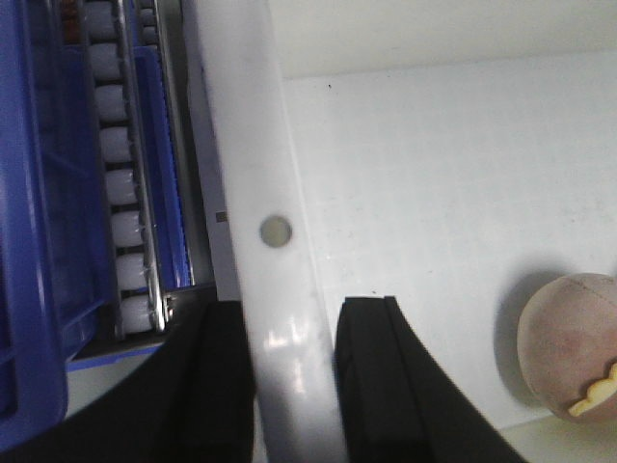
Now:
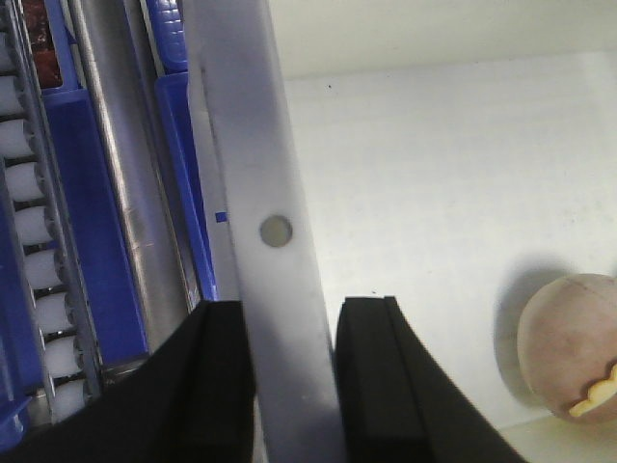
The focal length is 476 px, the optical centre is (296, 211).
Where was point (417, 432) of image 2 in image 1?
on the gripper
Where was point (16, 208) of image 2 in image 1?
[105, 124]
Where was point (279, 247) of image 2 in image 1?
moved
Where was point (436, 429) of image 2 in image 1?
on the gripper
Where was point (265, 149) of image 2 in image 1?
moved
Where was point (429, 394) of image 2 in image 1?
on the gripper
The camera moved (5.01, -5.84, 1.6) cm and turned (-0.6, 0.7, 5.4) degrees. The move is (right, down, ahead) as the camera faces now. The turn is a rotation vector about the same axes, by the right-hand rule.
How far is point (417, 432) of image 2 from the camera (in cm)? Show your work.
In image 1: it moves with the camera, so can't triangulate
Estimated depth ≈ 6.7 cm
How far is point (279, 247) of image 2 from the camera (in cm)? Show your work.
In image 1: it moved, so can't triangulate
Estimated depth ≈ 8.1 cm
